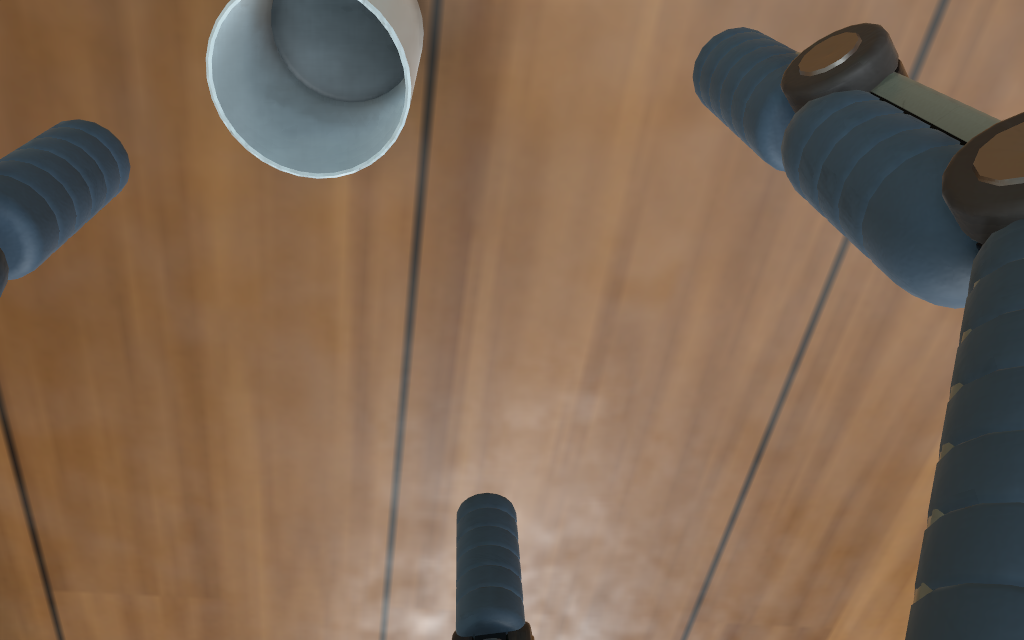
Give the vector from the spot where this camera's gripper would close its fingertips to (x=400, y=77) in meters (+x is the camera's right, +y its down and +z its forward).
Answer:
(-0.038, -0.107, 0.202)

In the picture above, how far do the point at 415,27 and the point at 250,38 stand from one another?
0.069 metres

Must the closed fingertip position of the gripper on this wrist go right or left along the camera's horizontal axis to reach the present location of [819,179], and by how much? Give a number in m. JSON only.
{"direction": "right", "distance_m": 0.054}

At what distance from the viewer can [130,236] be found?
407 millimetres

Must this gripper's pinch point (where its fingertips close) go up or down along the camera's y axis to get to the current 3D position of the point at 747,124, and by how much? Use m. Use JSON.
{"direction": "up", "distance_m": 0.020}

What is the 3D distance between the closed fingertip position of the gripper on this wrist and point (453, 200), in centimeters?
24.6

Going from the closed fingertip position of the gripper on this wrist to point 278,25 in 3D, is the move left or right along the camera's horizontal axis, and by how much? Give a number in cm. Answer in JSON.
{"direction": "left", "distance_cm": 9.2}

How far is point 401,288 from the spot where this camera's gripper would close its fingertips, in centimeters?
27.0

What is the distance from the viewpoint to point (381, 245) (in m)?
0.417

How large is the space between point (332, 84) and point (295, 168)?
96 mm

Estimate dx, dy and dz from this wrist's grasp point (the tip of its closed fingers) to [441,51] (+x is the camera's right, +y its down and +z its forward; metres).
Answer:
(-0.018, -0.119, 0.199)

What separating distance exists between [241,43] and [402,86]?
7.5 cm

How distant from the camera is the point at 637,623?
1.972 ft

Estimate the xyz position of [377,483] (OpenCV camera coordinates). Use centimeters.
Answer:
(-9.0, 10.9, 50.9)

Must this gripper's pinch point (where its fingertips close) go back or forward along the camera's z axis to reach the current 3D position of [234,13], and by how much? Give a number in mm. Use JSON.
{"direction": "forward", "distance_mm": 107}

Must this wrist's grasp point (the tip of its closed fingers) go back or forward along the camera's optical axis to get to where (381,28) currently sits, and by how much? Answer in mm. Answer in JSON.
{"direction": "forward", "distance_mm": 190}

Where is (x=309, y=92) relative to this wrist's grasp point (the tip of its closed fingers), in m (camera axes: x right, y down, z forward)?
(-0.081, -0.099, 0.198)

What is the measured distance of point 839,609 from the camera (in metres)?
0.605

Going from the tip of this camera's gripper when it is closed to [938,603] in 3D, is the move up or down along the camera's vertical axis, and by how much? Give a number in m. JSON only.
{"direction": "down", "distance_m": 0.028}

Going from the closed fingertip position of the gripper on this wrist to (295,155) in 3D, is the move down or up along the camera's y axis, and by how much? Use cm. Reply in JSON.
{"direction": "up", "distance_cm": 5.5}
